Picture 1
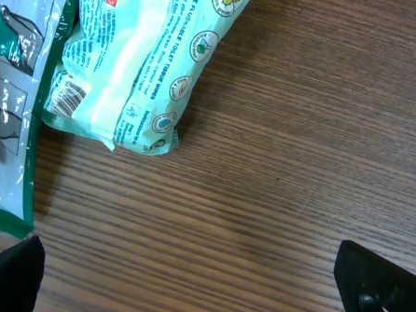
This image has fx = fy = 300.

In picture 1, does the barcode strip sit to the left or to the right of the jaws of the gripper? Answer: Left
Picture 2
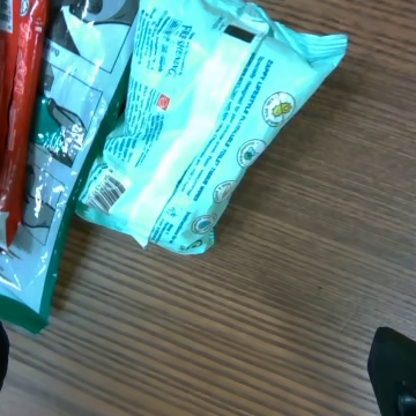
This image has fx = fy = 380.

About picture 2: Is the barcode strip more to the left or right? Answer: Left
